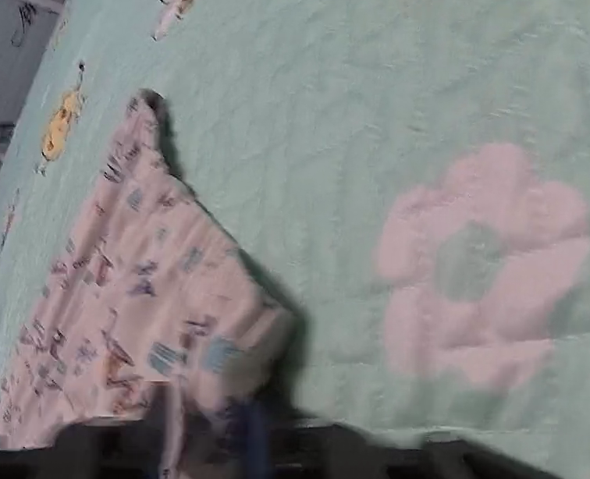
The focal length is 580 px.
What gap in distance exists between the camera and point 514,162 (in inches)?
4.35

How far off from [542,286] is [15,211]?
0.86 metres

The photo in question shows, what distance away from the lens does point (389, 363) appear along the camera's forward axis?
125mm

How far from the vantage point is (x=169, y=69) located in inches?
12.85

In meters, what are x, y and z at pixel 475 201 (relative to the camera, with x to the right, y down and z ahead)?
(0.038, -0.008, 0.117)

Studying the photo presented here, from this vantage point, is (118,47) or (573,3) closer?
(573,3)

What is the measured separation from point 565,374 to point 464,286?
0.03 metres

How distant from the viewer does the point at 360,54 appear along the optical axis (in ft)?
0.55

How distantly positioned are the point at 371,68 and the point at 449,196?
5.5 centimetres

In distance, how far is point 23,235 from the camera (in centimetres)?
64.3

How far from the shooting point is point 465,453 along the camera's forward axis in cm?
8.5

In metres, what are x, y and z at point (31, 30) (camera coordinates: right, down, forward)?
(-0.986, -0.820, 1.969)

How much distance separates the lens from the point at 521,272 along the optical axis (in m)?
0.10

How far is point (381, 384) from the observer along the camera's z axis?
125mm

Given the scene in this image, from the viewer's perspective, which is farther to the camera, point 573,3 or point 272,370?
point 272,370

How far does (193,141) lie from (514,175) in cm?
17.9

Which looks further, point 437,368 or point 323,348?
point 323,348
